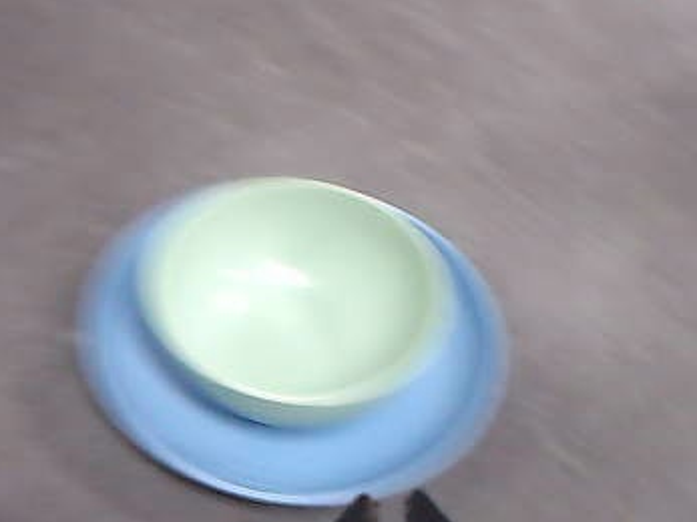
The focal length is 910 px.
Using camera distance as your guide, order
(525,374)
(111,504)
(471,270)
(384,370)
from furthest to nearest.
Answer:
(471,270) → (525,374) → (384,370) → (111,504)

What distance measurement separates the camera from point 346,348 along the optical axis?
460 millimetres

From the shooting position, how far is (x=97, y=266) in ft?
1.628

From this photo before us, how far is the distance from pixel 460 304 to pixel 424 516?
37.7 centimetres

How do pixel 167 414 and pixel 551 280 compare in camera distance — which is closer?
pixel 167 414

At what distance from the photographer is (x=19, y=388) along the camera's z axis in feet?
1.437

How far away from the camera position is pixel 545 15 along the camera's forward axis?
722 mm

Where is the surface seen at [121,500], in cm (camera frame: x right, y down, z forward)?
(-10.0, 10.6, 40.3)

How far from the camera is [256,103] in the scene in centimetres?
60.7

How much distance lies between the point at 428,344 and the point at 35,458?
0.608 feet

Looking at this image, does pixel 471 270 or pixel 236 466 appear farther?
pixel 471 270

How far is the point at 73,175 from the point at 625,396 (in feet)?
1.101

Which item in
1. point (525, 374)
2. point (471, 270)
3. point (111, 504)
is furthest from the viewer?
point (471, 270)

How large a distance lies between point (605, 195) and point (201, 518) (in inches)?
12.94

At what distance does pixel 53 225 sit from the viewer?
51.3cm

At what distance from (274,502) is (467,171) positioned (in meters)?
0.267

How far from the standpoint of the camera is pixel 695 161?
0.614 m

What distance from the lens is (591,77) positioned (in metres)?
0.670

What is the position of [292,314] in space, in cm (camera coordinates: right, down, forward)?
(-2.9, 2.8, 47.5)

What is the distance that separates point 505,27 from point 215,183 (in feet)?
0.934

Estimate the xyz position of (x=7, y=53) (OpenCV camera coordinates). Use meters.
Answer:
(-0.221, -0.135, 0.614)

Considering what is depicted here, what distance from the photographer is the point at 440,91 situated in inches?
25.09
